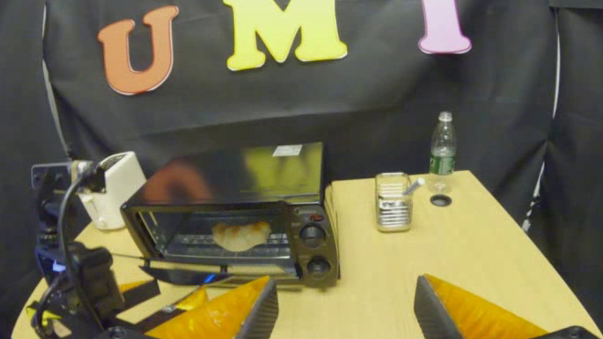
Prompt: What's the camera depth reading for the point at column 338, row 143? In cm, please.
Response: 88.5 centimetres

Prompt: What is the depth value of the point at column 473, row 242? In cm, please.
Response: 46.8 centimetres

Prompt: How far is the point at column 338, row 143 to the point at column 533, row 193? In cm, please.
Response: 85.0 centimetres

Prompt: Let me know the depth of the point at column 523, row 145. In cm, please.
Response: 83.5 centimetres

Prompt: Would you say the point at column 209, row 119 sits under 40 centimetres away from the camera? True or false?
Response: False

Prompt: how far is it the point at column 209, row 119 to the point at column 444, row 39
In cm, please.
Response: 77.1 centimetres

